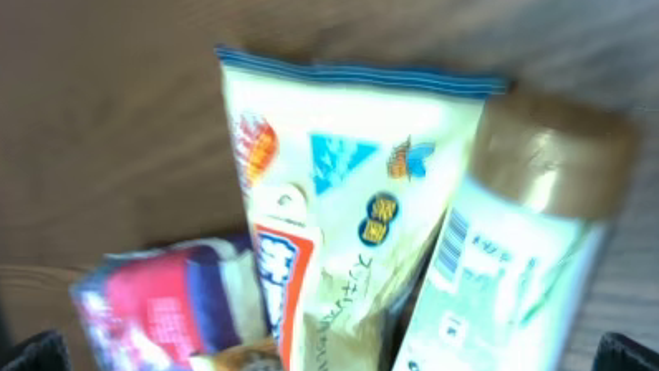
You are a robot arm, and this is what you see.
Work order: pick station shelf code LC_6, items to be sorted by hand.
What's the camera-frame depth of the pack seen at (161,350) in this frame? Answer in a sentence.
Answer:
In camera coordinates, the pack seen at (161,350) has a depth of 278 mm.
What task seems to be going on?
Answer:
A gripper seems to be about to pick up packaged items from a wooden surface.
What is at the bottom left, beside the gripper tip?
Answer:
It is a shiny pink and dark blue package.
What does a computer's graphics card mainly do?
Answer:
Renders images for the display.
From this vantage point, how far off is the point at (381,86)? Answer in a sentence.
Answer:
The scene depth at the point at (381,86) is 211 mm.
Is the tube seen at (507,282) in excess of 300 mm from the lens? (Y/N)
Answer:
N
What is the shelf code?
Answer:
LC_6
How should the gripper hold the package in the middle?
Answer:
Gently, without squeezing it hard.
